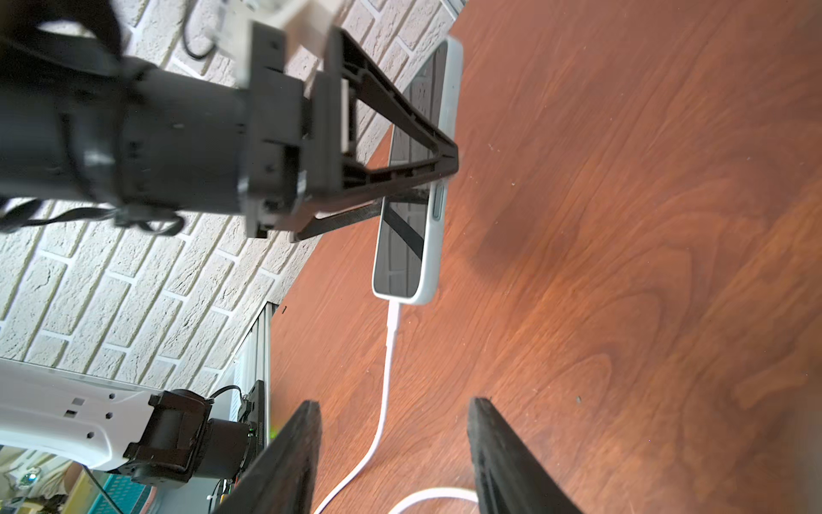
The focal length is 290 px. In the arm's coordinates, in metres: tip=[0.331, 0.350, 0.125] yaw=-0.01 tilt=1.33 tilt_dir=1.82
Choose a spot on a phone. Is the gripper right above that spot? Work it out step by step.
Phone: at (400, 258)
Spot straight below the gripper: (549, 463)
Gap right in the image ≈ -0.025 m
Gap up in the image ≈ 0.097 m
Image right, in the arm's axes = (cos(yaw), sin(yaw)) = (cos(-0.01), sin(-0.01)) = (1.000, -0.010)
Image up, in the arm's axes = (-sin(yaw), cos(yaw)) = (0.010, 1.000)
Move = gap right × image right + gap up × image up = -0.025 × (1.000, -0.010) + 0.097 × (0.010, 1.000) = (-0.024, 0.097) m
Goal = tip + move = (0.331, 0.350) + (-0.024, 0.097) = (0.307, 0.447) m
Length of the move = √((-0.024)² + 0.097²) = 0.100 m
Lined up (within 0.02 m)? 0.100 ≥ 0.02, so no
